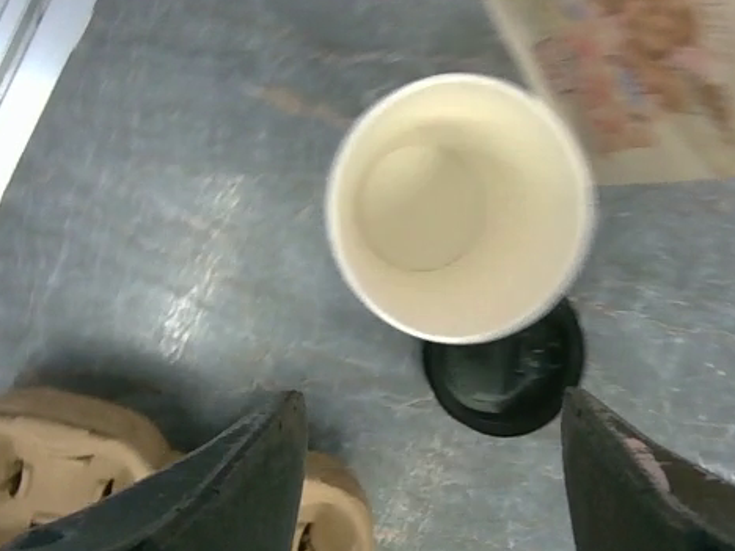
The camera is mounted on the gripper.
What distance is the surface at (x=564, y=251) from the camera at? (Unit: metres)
About 0.236 m.
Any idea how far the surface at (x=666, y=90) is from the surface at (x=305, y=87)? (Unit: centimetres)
Roughly 19.7 cm in a straight line.
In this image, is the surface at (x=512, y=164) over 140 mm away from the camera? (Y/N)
Y
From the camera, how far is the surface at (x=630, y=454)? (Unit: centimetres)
About 9.7 cm from the camera.
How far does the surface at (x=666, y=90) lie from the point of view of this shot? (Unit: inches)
It's about 10.8 in away.
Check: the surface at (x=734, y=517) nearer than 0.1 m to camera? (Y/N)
Y
